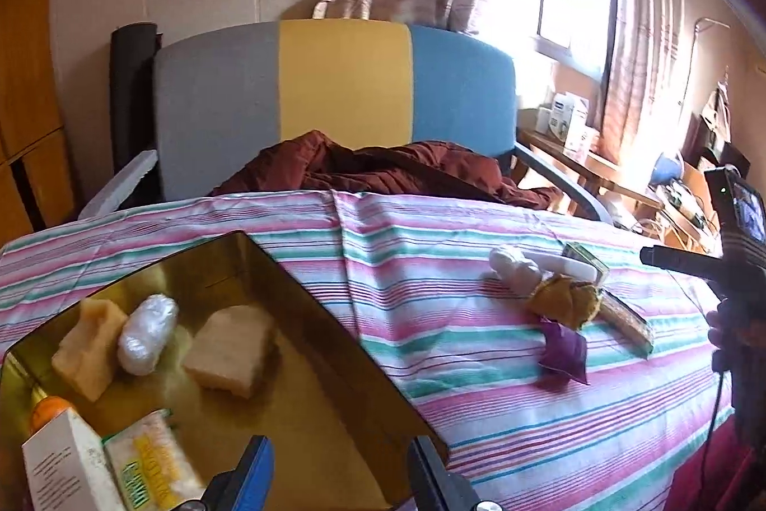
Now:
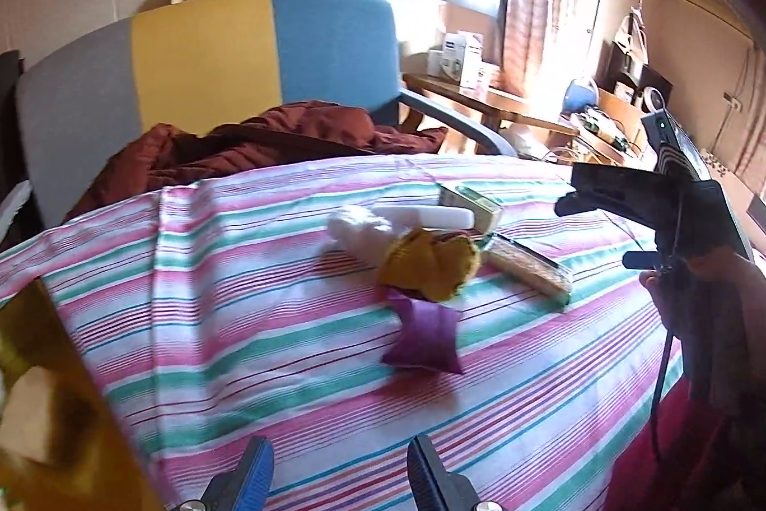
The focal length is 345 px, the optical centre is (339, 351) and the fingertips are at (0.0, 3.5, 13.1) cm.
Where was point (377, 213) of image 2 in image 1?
[526, 256]
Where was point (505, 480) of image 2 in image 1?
[608, 462]
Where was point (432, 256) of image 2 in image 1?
[570, 297]
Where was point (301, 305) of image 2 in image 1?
[475, 313]
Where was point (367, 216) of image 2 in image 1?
[521, 257]
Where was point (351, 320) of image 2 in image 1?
[510, 333]
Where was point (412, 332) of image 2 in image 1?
[558, 347]
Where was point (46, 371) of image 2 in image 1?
[262, 311]
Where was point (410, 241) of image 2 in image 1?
[554, 282]
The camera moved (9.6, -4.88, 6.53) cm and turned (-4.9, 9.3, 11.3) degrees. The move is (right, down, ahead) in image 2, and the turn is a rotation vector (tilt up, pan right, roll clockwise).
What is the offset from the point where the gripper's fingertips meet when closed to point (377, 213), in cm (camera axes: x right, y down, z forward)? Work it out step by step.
Match in image 1: (526, 256)
Lens distortion: too large to triangulate
Estimated depth ~ 30.0 cm
Right of the camera ~ 3.5 cm
Down from the camera ~ -12.9 cm
Offset = (right, down, depth) - fingertips = (3.5, -12.9, 30.0) - (0.0, 3.5, 13.1) = (3.5, -16.4, 16.9) cm
Is that point where the fingertips would close? no
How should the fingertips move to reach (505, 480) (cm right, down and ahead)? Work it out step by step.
Match in image 1: (608, 462)
Lens distortion: significant, but it mostly cancels in the depth
Corrected for the turn = (608, 462) rotated by (4.9, -9.3, -11.3) degrees = (536, 378)
Shift in y = 378 - 480 = -102 px
Pixels from centre = 378 - 351 = 27 px
Depth = (focal length * move down - pixels from centre * move ahead) / shift = (345 * (-4.88) - 27 * 6.53) / (-102) = (-1683.6 - 176.31) / (-102) = -1859.91 / (-102) = 18.2 cm
Right of the camera ~ 10.1 cm
Down from the camera ~ 7.8 cm
Offset = (right, down, depth) - fingertips = (10.1, 7.8, 18.2) - (0.0, 3.5, 13.1) = (10.1, 4.3, 5.1) cm
Is that point where the fingertips would close? no
